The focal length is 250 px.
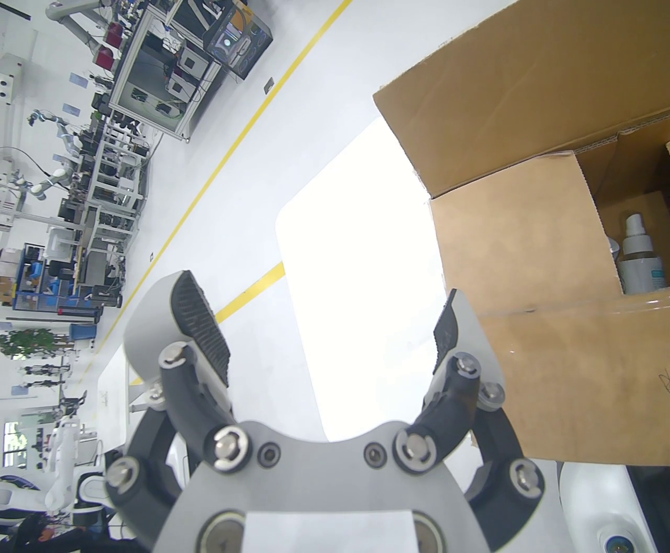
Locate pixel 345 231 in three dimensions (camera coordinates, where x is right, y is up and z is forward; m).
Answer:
(0.042, 0.102, 0.536)

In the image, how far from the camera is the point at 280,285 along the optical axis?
1592 millimetres

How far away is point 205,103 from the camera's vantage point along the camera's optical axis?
2.925 metres

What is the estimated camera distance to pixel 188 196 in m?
2.838

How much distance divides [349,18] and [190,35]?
5.469 ft

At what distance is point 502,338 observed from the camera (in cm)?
20.4

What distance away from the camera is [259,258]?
1788 mm

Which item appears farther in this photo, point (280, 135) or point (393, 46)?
point (280, 135)

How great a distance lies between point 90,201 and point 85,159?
2.207 feet

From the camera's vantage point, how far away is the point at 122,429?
51.83 inches

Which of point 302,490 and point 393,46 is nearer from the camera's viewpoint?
point 302,490

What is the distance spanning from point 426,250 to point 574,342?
0.267m

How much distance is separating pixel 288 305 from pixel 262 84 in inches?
78.10

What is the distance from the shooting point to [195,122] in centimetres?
306.8

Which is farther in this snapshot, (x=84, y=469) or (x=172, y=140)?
(x=172, y=140)

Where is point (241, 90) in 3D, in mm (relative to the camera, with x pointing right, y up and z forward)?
(-819, 1830, 2359)

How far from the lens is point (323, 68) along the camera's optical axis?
1.622 m
